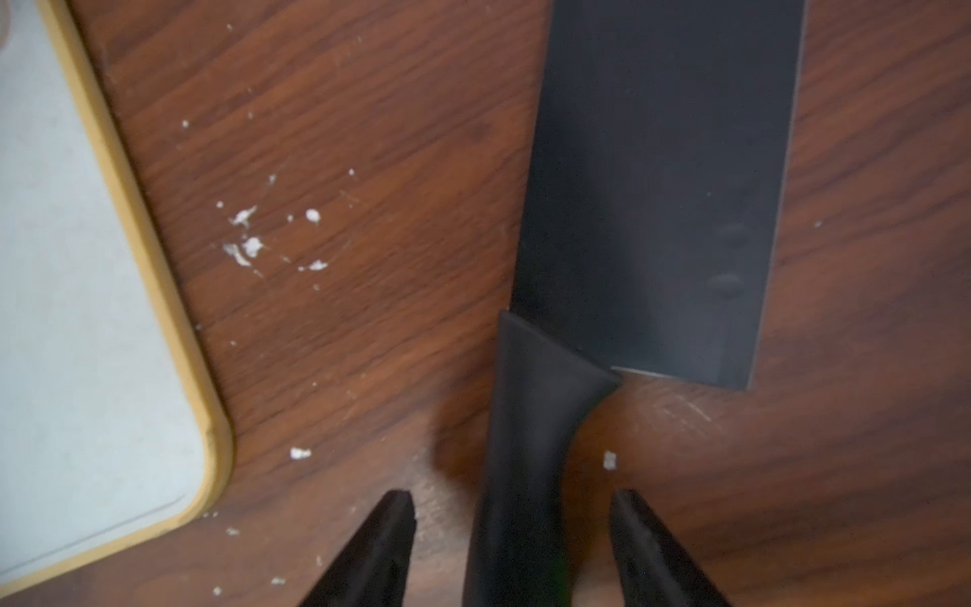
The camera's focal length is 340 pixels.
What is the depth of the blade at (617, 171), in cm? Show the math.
Physical size ≈ 6.8 cm
Edge pixels: (531, 159), (779, 195)
Apparent size = sqrt((779 - 531)^2 + (195 - 159)^2) = 251 px
Depth = focal length * physical size / apparent size = 340 * 6.8 / 251 = 9.2 cm
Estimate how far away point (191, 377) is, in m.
0.113
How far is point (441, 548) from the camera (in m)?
0.110
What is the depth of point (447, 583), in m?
0.110
